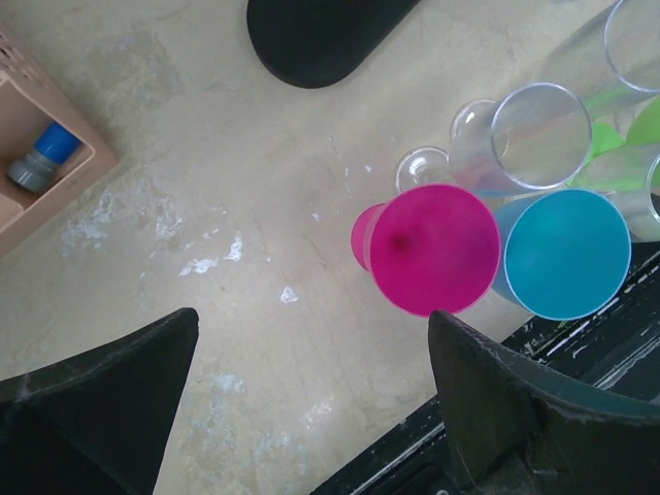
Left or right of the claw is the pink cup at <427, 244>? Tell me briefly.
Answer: With the gripper as reference, the pink cup at <427, 244> sits to the right.
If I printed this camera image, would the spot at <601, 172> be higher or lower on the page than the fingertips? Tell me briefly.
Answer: In the camera image, the spot at <601, 172> appears higher than the fingertips.
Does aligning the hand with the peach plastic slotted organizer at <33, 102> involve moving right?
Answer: No.
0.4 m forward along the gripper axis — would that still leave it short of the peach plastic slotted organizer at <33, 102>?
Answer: No.
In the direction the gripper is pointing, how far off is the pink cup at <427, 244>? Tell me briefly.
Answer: The gripper's remaining advance to be level with the pink cup at <427, 244> is 14.9 cm.
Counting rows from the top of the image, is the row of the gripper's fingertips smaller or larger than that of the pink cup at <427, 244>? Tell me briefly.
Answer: The row number is larger for the gripper's fingertips.
